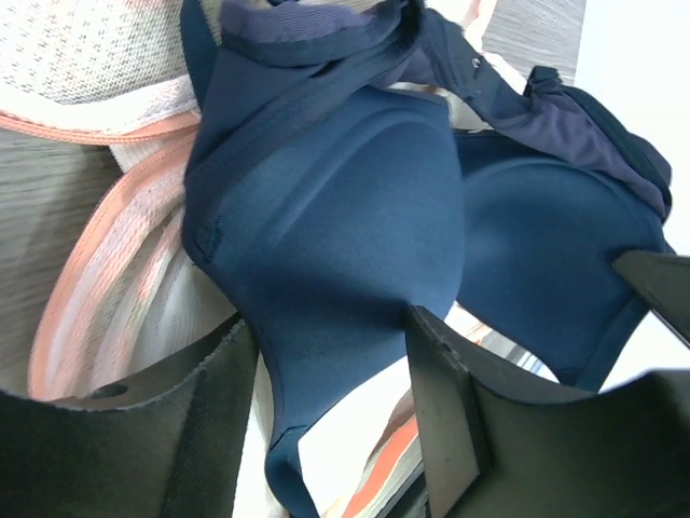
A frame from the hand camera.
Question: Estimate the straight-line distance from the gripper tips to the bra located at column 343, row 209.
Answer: 3.9 cm

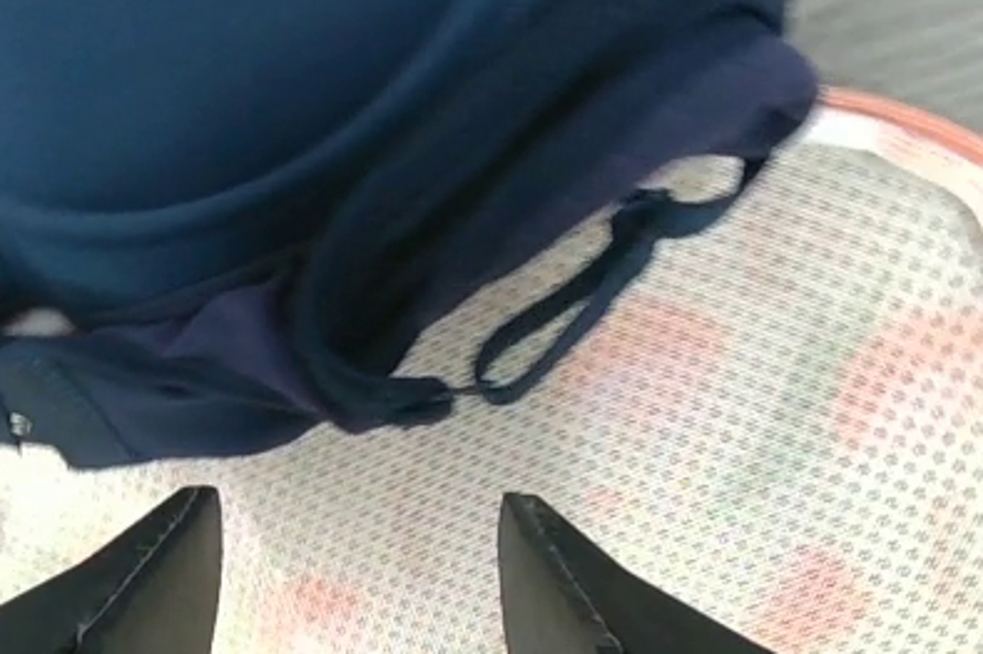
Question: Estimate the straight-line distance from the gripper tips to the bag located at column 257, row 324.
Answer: 3.4 cm

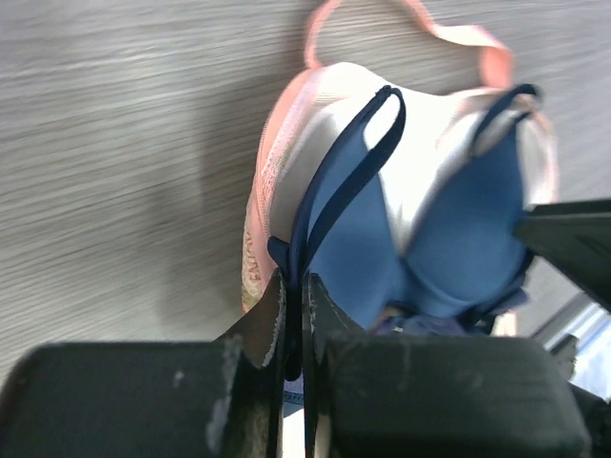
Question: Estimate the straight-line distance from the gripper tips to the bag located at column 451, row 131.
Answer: 16.3 cm

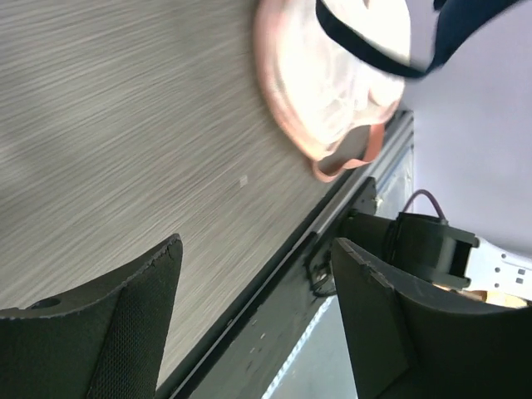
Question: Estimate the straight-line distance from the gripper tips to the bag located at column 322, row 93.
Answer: 20.4 cm

